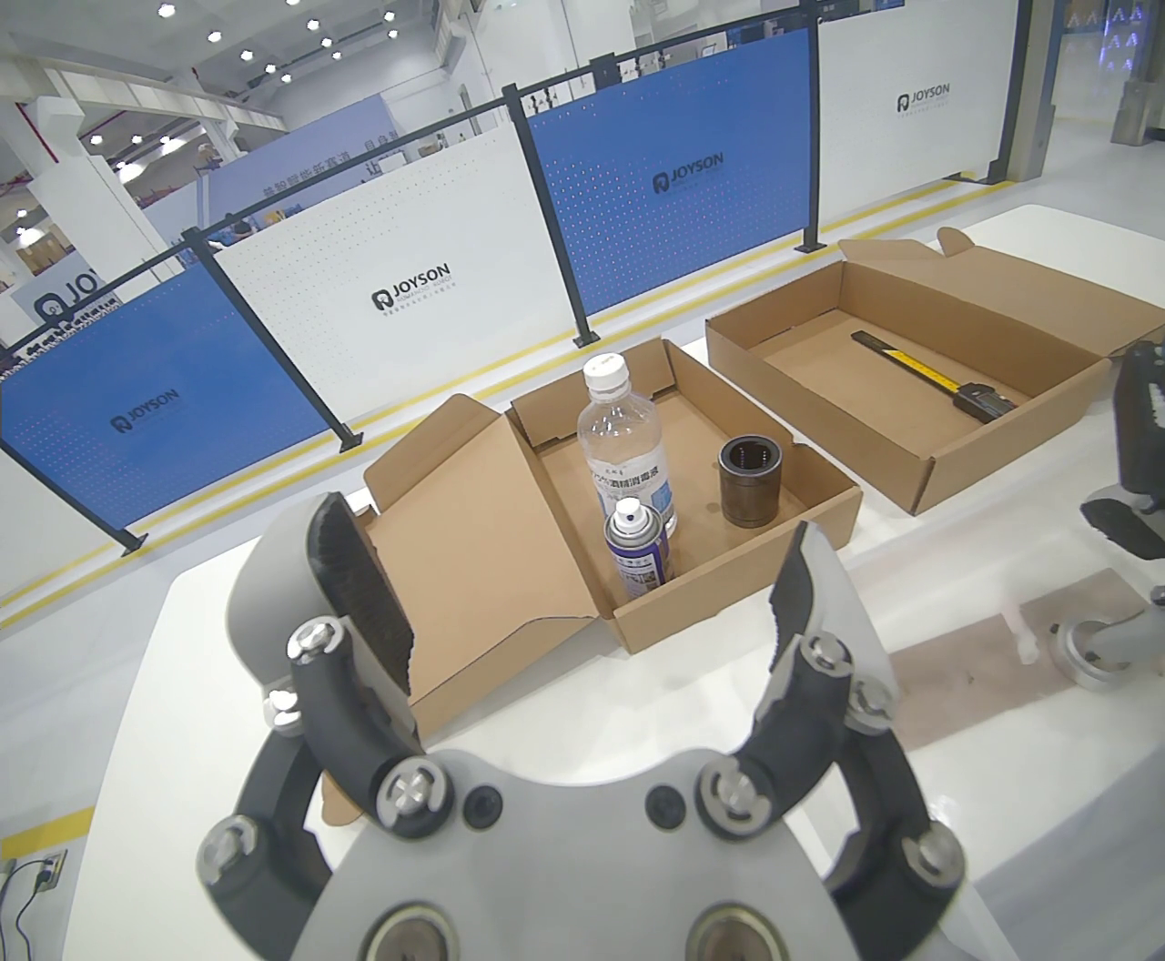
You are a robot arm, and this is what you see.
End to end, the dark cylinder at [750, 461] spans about 8.1 cm.
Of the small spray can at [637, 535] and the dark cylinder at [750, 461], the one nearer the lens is the small spray can.
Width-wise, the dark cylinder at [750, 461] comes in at 4.7 cm.
